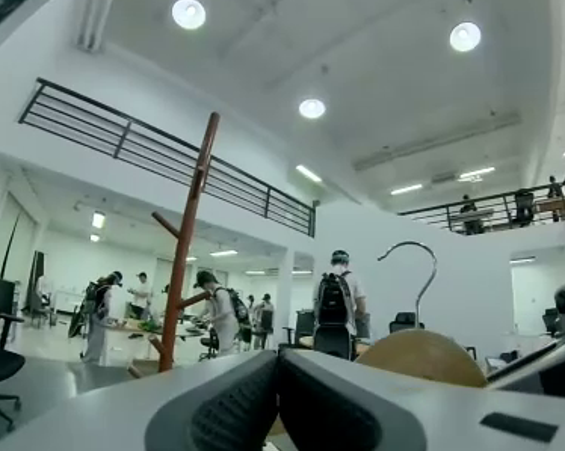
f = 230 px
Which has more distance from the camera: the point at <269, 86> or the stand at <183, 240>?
the point at <269, 86>
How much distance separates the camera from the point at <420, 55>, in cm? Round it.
389 cm
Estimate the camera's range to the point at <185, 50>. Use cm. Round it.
368 cm
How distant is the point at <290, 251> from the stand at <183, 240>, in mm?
4837 mm
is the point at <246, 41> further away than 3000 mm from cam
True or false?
true
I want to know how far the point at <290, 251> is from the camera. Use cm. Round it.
535 cm
